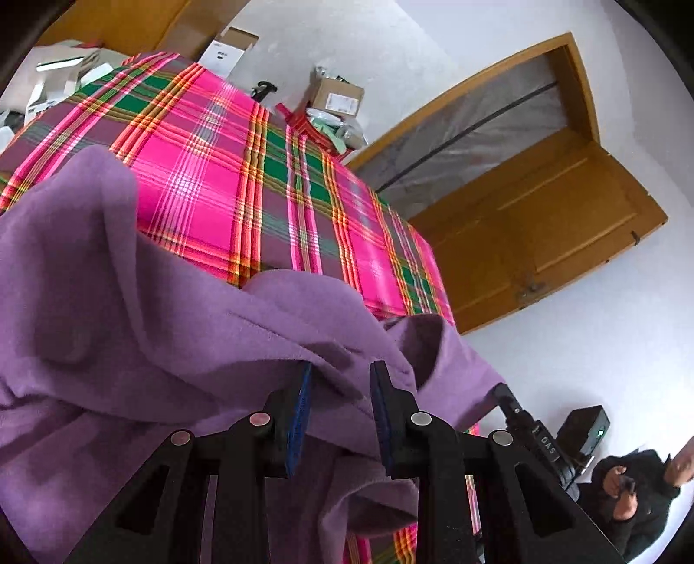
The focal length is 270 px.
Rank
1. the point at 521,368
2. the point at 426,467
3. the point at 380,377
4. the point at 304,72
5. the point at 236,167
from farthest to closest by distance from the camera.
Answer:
the point at 521,368 > the point at 304,72 > the point at 236,167 > the point at 380,377 > the point at 426,467

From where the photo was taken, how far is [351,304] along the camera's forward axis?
18.1 centimetres

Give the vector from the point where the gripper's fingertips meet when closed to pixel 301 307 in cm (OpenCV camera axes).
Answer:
(-2.8, -2.9, 3.9)

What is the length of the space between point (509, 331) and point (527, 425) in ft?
4.149

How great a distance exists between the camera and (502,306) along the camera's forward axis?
1.239 metres

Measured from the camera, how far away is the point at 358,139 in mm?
983

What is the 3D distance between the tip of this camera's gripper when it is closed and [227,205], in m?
0.186

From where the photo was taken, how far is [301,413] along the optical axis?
3.20 inches

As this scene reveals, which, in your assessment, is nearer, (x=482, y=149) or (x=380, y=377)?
(x=380, y=377)

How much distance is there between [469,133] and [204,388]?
1912 mm

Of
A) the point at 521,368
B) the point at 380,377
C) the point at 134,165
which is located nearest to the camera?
the point at 380,377

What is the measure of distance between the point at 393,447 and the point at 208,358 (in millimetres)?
87

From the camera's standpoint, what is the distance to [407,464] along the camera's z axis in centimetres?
6.2

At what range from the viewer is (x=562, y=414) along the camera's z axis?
2.942ft

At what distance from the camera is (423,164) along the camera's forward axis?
5.298ft

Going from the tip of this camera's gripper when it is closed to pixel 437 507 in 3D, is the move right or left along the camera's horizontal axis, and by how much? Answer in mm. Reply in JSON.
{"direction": "right", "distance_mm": 20}

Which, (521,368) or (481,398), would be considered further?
(521,368)

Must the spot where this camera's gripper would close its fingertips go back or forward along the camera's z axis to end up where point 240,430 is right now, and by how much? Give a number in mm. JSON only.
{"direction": "back", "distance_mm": 65}

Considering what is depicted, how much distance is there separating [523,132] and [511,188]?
484 millimetres

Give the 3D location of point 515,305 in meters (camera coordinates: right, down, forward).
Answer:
(0.873, 0.038, 1.185)

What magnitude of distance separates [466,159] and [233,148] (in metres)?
1.814

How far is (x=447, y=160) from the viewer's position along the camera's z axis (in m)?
1.582

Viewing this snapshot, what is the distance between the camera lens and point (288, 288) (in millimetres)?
170

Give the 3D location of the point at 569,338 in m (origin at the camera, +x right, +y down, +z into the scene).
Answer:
(1.134, 0.204, 0.996)

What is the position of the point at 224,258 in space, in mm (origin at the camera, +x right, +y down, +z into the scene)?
(-98, -32, 198)

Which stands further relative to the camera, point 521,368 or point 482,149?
point 482,149

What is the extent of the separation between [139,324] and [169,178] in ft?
0.506
